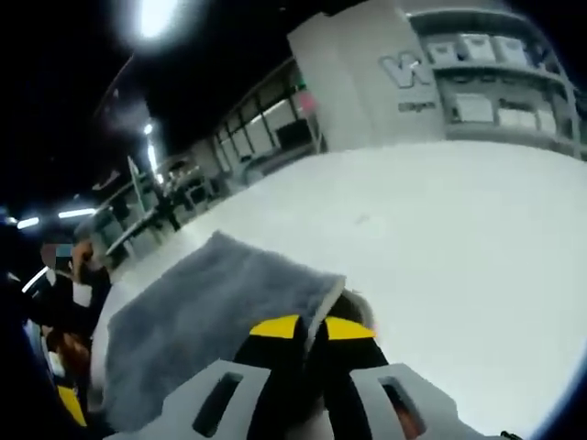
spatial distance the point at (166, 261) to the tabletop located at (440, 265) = 0.554 metres
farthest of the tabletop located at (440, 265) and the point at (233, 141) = the point at (233, 141)
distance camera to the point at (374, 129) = 2.132 metres
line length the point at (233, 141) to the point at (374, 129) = 4.237 metres
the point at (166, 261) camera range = 0.408 metres
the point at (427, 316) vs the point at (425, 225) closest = the point at (427, 316)
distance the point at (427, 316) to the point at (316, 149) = 2.733 metres
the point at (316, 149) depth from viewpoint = 2.577 metres
